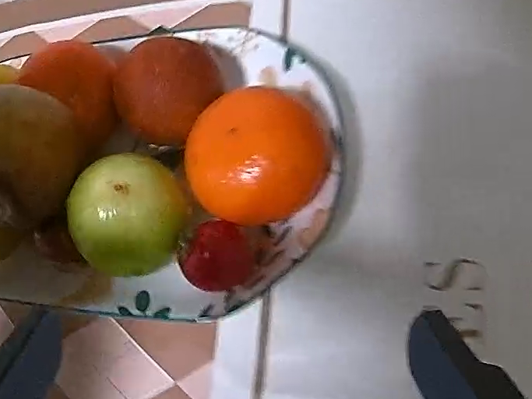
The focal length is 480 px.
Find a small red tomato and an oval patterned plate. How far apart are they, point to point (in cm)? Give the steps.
Small red tomato: at (216, 260), depth: about 19.0 cm
Oval patterned plate: at (251, 56), depth: about 24.8 cm
Offset across the image: about 9.9 cm
Depth offset = 24.8 - 19.0 = 5.8 cm
Distance = sqrt(offset across the image^2 + depth offset^2) = sqrt(9.9^2 + 5.8^2) = 11.5 cm
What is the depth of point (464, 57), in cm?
24.1
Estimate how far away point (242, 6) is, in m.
0.29
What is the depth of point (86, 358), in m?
0.23
